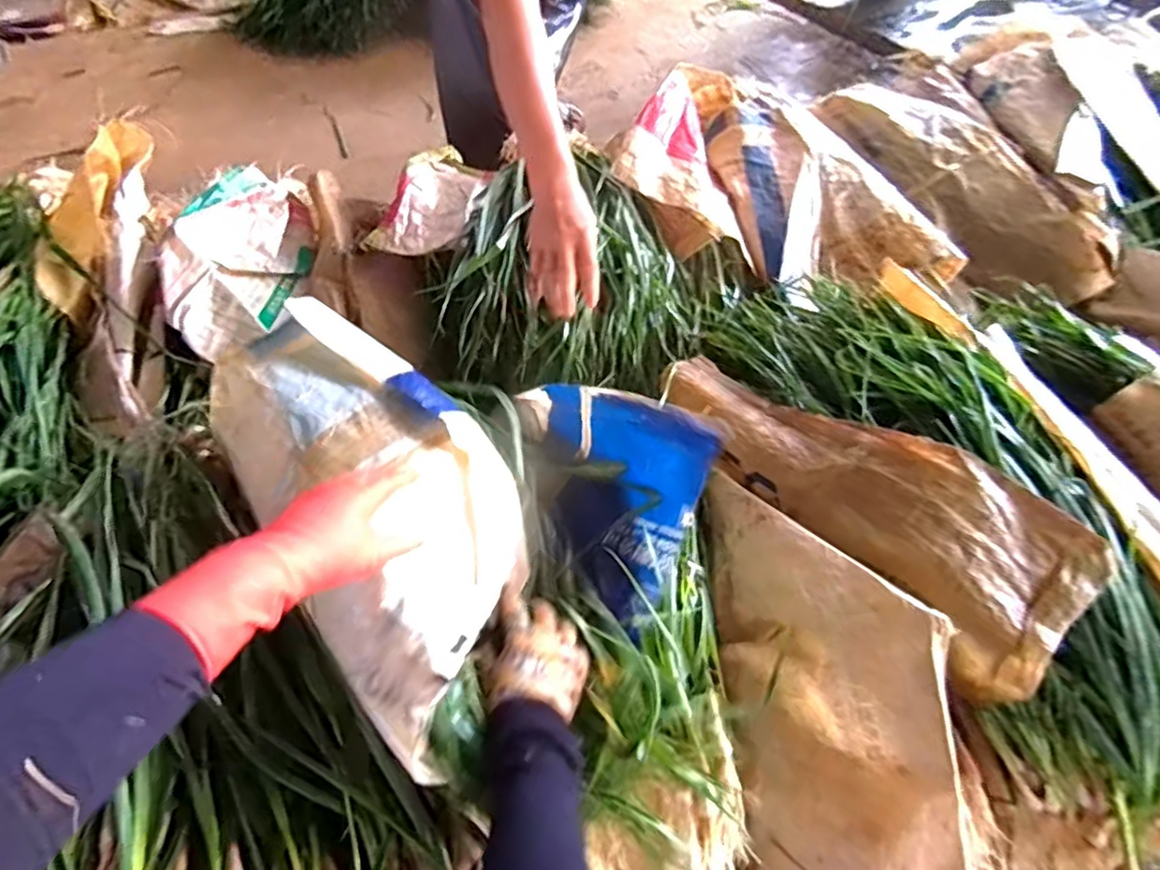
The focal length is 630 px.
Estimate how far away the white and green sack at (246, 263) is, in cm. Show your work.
Edges: (240, 167), (239, 345)
Real size: about 29.4 cm
Size in the image = sqrt((240 - 239)^2 + (345 - 167)^2) = 178 px
Distance from the camera = focal length * real size / size in the image = 630 * 29.4 / 178 = 104.1 cm
